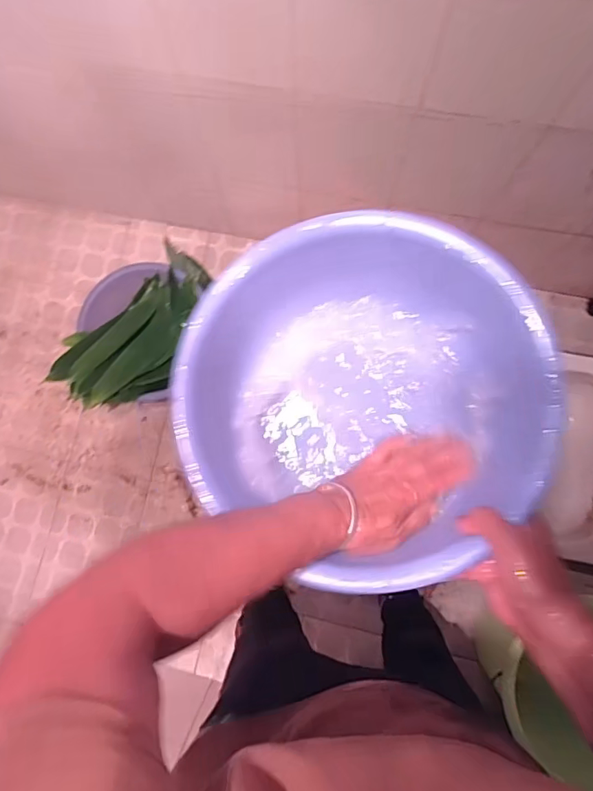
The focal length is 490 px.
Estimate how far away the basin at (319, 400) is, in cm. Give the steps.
Opposite edges: (170, 395), (564, 395)
Actual size ≈ 39.6 cm
Apparent size = 564 - 170 = 394 px
Distance = focal length * actual size / apparent size = 490 * 39.6 / 394 = 49.2 cm
